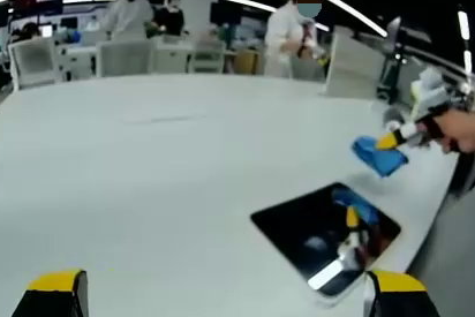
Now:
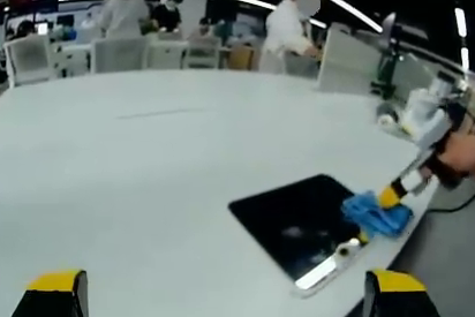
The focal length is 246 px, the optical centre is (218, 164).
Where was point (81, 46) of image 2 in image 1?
[85, 49]
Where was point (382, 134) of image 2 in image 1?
hidden
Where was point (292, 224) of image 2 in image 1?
[314, 234]
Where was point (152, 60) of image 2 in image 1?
[157, 63]
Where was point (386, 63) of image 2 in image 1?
[391, 68]
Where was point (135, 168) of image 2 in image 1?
[150, 177]
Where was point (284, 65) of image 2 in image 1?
[290, 69]
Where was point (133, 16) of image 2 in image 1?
[138, 19]
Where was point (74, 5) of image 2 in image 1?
[78, 7]
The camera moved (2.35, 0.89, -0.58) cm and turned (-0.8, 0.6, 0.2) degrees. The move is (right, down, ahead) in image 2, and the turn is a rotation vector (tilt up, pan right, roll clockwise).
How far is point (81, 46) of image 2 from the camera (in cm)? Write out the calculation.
Match in image 1: (85, 49)
Lens distortion: too large to triangulate
Depth by eye ≈ 232.6 cm
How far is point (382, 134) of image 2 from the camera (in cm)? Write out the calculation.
Match in image 1: hidden, so can't triangulate
Depth by eye ≈ 78.5 cm
